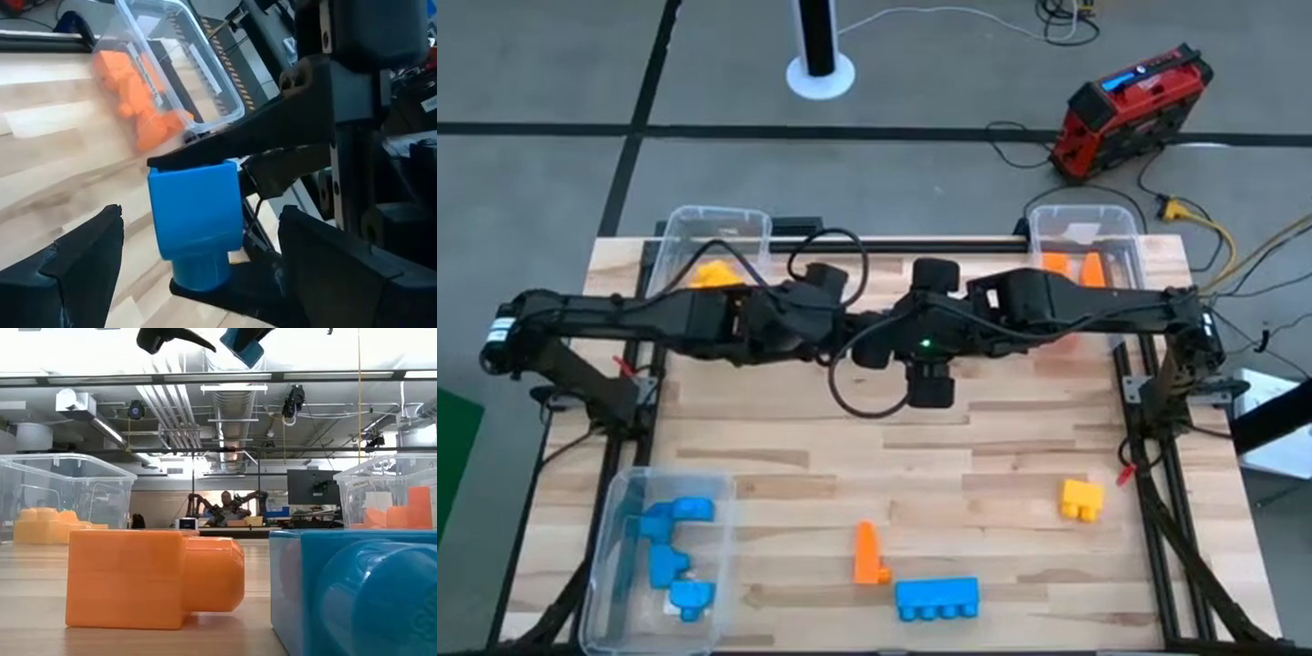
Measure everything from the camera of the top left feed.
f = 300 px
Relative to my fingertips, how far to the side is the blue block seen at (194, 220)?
4 millimeters to the left.
